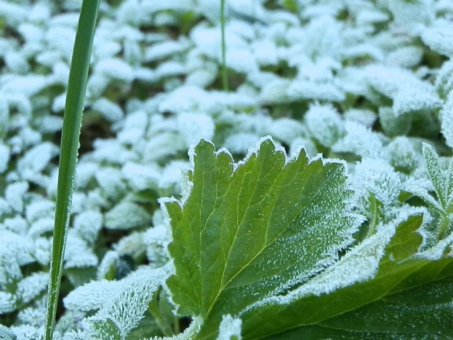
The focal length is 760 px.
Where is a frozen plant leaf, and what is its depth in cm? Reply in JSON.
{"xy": [126, 216], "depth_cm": 27.5}
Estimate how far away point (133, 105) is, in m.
0.335
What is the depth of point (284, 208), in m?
0.215
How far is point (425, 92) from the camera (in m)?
0.260
